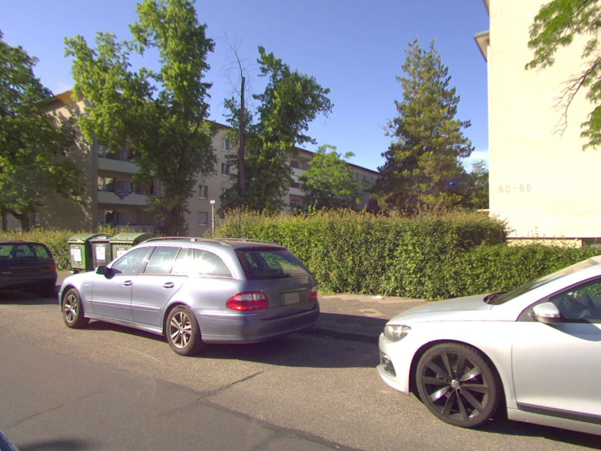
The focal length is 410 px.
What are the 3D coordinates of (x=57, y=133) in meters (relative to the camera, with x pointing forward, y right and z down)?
(29.82, -17.56, -6.50)

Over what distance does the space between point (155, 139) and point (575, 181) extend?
26.0m

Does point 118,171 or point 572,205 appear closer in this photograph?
point 572,205

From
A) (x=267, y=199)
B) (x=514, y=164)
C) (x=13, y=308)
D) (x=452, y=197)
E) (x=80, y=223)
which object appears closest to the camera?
(x=13, y=308)

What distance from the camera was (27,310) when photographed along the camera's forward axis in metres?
8.78

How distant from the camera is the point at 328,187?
1540 inches

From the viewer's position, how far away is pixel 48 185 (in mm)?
31099

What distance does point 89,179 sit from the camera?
1325 inches

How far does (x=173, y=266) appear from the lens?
560 cm

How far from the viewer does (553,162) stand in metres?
15.6

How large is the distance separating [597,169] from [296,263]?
14.5 m

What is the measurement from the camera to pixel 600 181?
1475 centimetres

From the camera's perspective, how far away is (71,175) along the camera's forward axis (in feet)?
105

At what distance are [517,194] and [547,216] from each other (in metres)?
1.36

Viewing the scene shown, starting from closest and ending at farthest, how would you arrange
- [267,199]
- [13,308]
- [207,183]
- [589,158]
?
1. [13,308]
2. [589,158]
3. [267,199]
4. [207,183]

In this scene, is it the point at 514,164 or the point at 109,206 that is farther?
the point at 109,206

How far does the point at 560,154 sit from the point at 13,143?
38.1 metres

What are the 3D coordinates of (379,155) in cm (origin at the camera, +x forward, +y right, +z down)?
(2946, 574, -490)

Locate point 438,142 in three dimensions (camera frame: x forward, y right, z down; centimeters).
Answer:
(2619, 893, -522)

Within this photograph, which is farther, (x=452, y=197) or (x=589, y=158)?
(x=452, y=197)

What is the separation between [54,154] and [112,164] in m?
4.30

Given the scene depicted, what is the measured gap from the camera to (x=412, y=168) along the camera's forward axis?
89.3 ft

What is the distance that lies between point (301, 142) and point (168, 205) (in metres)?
10.0
